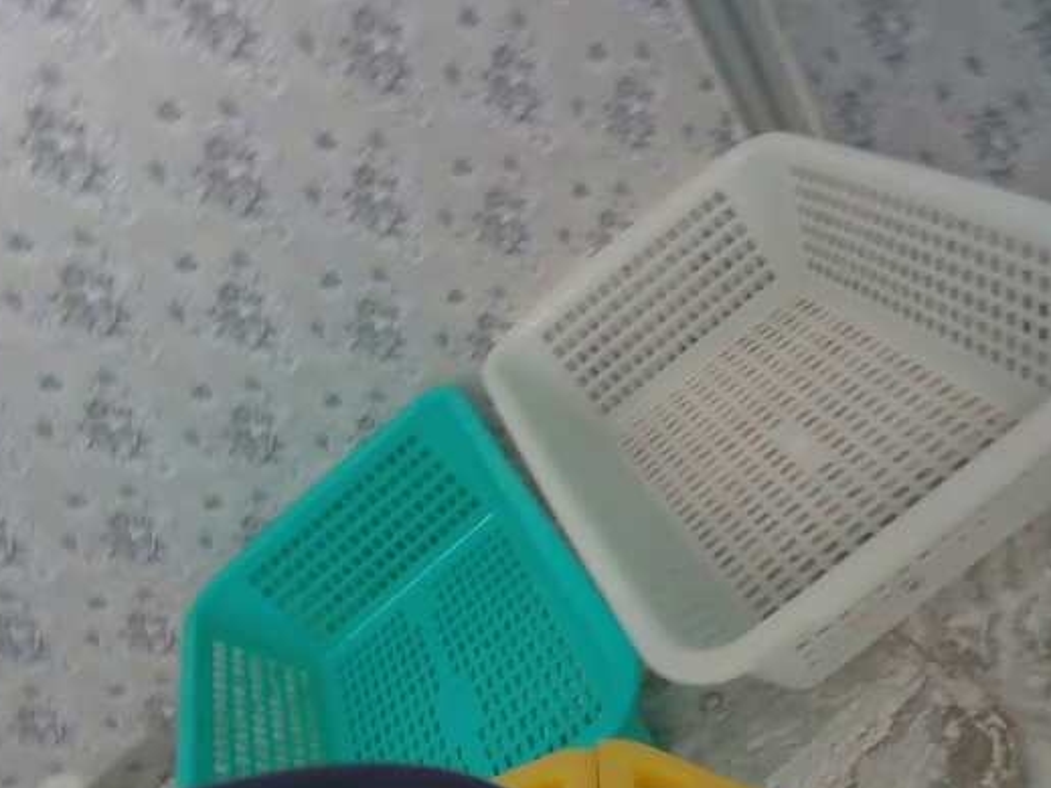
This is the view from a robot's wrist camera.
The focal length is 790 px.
- To get to the white basket at (831, 373), must the teal basket at (412, 616) move right or left in the picture?
- right
- If the robot picked up the teal basket at (412, 616) and carried it over to the white basket at (831, 373), would it move up or down in the image?
- up
- Quick check: is the white basket at (831, 373) too wide for fingers that open to 0.1 m? Answer yes or no.
- yes
